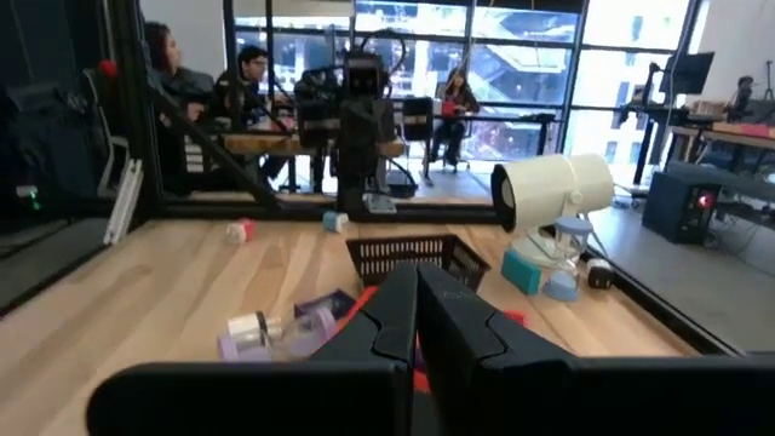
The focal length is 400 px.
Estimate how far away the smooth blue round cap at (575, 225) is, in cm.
45.3
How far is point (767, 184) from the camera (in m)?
2.557
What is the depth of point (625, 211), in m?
3.596
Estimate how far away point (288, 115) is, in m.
1.844
